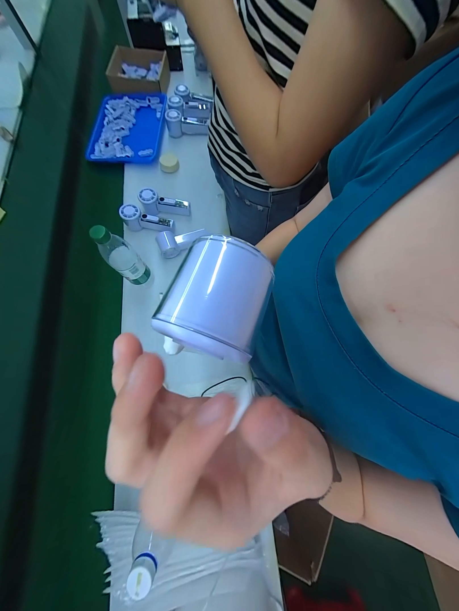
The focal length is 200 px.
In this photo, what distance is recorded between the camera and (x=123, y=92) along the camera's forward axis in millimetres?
770

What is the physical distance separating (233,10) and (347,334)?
1.359ft

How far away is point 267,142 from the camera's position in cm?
28.8

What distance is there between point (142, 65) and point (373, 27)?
112.6cm

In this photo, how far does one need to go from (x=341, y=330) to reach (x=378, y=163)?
0.435 ft

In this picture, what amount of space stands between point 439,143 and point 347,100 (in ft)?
0.517

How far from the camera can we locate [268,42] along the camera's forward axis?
255 millimetres

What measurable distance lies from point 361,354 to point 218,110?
19.33 inches

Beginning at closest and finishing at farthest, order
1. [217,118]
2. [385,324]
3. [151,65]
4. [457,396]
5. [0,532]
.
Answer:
[457,396], [385,324], [217,118], [0,532], [151,65]

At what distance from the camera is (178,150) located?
29.62 inches

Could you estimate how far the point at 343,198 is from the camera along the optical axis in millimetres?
173

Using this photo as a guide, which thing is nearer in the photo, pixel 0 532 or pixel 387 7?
pixel 387 7

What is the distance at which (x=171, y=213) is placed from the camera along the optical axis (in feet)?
2.112

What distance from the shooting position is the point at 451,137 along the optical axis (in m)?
0.124

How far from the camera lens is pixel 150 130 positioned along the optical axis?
74.0 centimetres

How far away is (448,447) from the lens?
114 mm

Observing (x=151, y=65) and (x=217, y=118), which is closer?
(x=217, y=118)

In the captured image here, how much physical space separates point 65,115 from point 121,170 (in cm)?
72.6

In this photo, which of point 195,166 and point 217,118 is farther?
point 195,166

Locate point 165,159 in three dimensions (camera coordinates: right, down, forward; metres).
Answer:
(-0.217, -0.495, 0.668)

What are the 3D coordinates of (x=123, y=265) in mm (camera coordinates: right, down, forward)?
(-245, -92, 458)

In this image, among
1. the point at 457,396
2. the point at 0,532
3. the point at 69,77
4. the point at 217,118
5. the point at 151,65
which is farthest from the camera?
the point at 69,77

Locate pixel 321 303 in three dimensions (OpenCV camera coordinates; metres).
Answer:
(0.078, -0.002, 0.168)
